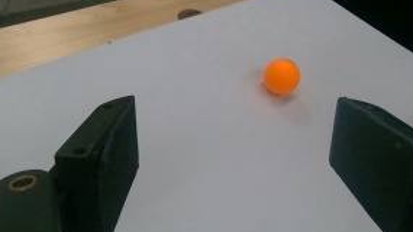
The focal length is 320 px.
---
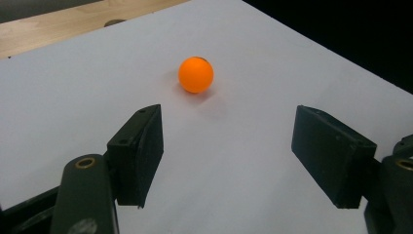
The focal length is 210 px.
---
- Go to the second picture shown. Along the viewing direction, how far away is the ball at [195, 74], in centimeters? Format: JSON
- {"result_cm": 22.8}
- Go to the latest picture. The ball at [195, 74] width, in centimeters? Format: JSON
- {"result_cm": 4.0}
